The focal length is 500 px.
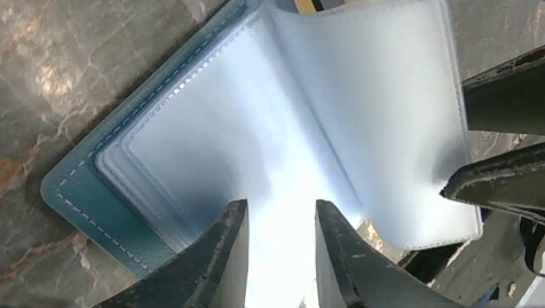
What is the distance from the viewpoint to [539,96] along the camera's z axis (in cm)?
15.5

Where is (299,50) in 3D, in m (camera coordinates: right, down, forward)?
(0.008, -0.030, 0.142)

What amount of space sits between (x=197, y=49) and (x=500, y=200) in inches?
3.88

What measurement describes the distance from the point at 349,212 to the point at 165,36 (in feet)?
0.304

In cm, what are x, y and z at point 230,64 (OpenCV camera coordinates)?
(-1.1, -2.5, 13.8)

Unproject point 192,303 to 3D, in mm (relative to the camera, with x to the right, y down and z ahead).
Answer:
(-12, 23, 76)

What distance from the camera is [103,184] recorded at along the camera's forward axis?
0.409 ft

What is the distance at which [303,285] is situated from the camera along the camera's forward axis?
0.178 meters

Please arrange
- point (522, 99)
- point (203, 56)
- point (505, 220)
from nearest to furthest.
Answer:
1. point (203, 56)
2. point (522, 99)
3. point (505, 220)

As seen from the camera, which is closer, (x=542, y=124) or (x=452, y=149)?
(x=452, y=149)

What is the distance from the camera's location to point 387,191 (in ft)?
0.513

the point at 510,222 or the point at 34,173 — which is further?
the point at 510,222

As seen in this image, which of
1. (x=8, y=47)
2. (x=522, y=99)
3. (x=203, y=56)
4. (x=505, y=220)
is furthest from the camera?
(x=505, y=220)

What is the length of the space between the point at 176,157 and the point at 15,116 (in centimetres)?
4.0

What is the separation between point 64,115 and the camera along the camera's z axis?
12.0 cm

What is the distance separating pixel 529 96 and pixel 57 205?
0.463 ft

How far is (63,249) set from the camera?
127 millimetres

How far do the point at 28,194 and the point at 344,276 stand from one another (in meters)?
0.077

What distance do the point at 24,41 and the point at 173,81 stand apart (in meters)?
0.036

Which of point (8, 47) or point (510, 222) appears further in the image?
point (510, 222)

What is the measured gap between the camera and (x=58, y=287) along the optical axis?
129 mm

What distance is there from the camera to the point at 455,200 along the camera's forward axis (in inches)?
5.84

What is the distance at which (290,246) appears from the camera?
168mm
